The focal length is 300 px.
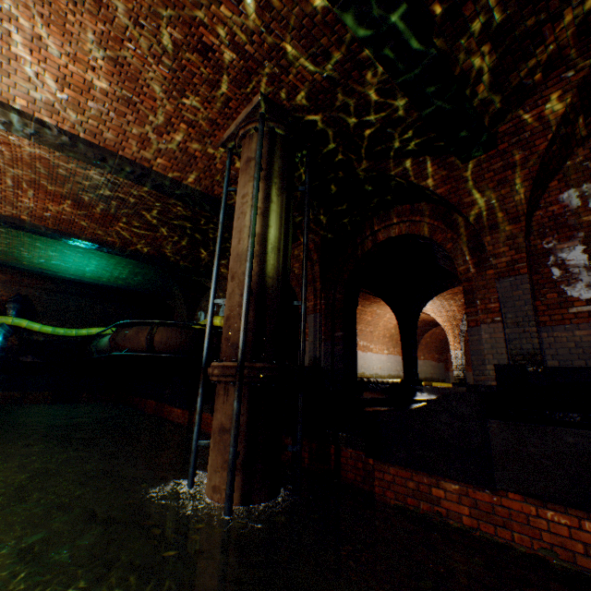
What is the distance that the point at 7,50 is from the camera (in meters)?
4.16

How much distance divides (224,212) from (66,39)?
10.0ft

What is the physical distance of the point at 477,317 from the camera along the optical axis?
5.78 m

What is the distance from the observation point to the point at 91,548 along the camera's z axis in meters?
9.16

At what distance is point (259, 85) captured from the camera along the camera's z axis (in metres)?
4.63

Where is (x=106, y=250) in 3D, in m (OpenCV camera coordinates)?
(-6.42, -1.52, 10.05)

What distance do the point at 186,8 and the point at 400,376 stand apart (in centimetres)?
2076

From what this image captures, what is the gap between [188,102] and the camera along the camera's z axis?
16.3ft

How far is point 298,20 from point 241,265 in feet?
10.4

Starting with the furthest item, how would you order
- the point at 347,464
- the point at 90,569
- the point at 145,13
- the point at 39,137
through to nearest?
the point at 90,569, the point at 39,137, the point at 347,464, the point at 145,13

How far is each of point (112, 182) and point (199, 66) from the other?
12.9 feet

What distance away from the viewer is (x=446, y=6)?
3365 mm

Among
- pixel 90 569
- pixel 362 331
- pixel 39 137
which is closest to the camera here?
pixel 39 137

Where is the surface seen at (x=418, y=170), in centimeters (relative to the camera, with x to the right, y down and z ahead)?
(246, -250, 590)

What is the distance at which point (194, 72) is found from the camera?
14.7 feet

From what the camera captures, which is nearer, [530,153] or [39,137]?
[530,153]

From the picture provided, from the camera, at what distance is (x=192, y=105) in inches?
198

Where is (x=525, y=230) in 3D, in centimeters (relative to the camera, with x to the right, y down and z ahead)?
(412, -116, 528)

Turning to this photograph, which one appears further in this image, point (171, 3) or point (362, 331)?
point (362, 331)

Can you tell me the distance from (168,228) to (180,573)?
8.33 metres

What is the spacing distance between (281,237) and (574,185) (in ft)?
16.7

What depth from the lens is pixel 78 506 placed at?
1195 centimetres

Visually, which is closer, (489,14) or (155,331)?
(489,14)
